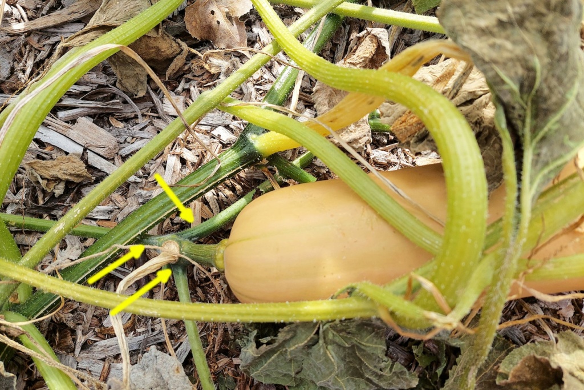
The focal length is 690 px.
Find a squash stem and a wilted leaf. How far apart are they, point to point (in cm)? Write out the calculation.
Squash stem: at (161, 202), depth ≈ 49.1 cm
Wilted leaf: at (153, 56), depth ≈ 57.3 cm
Gap across the image ≈ 12.3 cm
Depth gap = 57.3 - 49.1 = 8.2 cm
Distance = √(gap across the image² + depth gap²) = √(12.3² + 8.2²) = 14.8 cm
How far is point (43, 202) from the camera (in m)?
0.557
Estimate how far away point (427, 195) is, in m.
0.445
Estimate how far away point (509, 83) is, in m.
0.374
